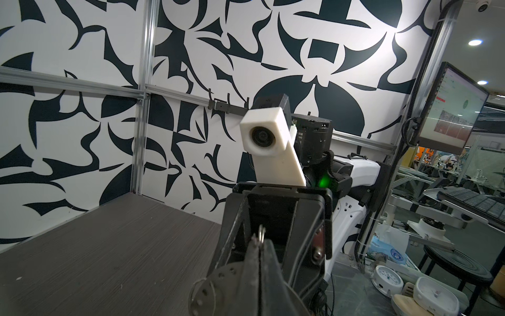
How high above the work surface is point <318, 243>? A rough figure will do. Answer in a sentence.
Point <318, 243> is 0.36 metres above the work surface.
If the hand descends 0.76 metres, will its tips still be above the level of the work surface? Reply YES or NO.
NO
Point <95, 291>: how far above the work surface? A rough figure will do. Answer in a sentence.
Measured up from the work surface, point <95, 291> is at 0.00 metres.
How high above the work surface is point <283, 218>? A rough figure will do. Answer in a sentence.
Measured up from the work surface, point <283, 218> is at 0.37 metres.
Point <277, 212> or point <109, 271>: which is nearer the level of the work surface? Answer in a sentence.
The one that's lower is point <109, 271>.
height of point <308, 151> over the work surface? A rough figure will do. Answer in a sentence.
Point <308, 151> is 0.42 metres above the work surface.
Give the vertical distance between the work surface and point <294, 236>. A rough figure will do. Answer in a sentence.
Measured up from the work surface, point <294, 236> is at 0.38 metres.
